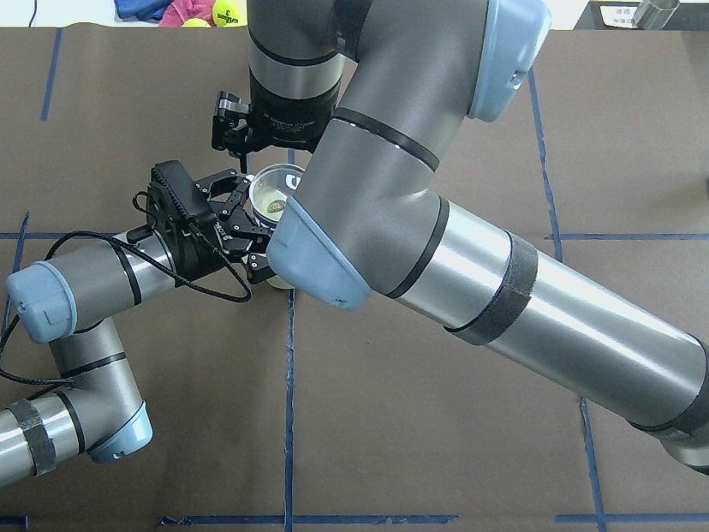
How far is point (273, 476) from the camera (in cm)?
77.4
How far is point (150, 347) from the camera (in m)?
0.83
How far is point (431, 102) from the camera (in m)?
0.35
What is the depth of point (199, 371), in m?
0.82
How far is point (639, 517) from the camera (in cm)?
76.2
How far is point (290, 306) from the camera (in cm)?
85.7
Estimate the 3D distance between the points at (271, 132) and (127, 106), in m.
0.56
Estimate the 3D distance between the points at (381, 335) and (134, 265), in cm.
38.2
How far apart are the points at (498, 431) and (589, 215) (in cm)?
36.8
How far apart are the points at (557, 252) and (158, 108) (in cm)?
66.5
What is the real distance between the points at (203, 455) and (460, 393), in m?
0.35
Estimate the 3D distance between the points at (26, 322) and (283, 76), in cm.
33.0
